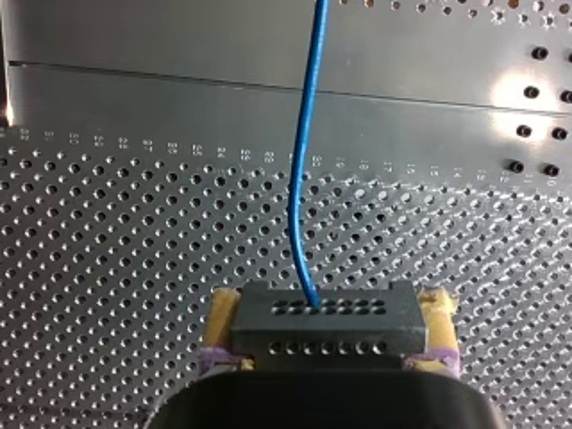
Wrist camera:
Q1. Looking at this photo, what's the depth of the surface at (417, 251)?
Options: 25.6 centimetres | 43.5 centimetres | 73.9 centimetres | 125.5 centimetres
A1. 43.5 centimetres

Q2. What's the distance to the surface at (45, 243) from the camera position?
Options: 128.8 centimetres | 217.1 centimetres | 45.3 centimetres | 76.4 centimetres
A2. 45.3 centimetres

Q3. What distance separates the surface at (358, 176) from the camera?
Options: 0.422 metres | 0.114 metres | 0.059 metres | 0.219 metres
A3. 0.422 metres

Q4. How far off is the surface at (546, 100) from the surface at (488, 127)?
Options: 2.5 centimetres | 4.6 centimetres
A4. 4.6 centimetres

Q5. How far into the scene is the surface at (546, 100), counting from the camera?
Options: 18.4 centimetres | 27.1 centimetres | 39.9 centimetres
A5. 39.9 centimetres

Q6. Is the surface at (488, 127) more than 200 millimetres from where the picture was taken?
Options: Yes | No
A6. Yes

